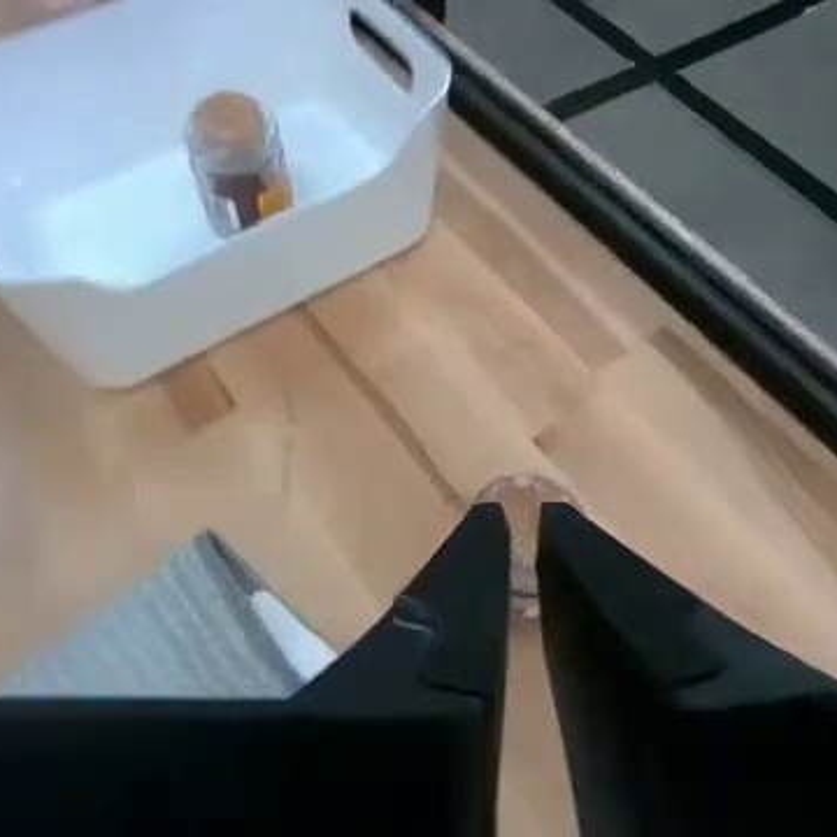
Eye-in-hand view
I'd like the distance from the camera to the white bin.
13 inches
how wide is the cork lid seen at (231, 126), more than 2 inches? Write 1 for yes and 0 for no.
0
Range to the cork lid seen at (231, 126)?
12 inches
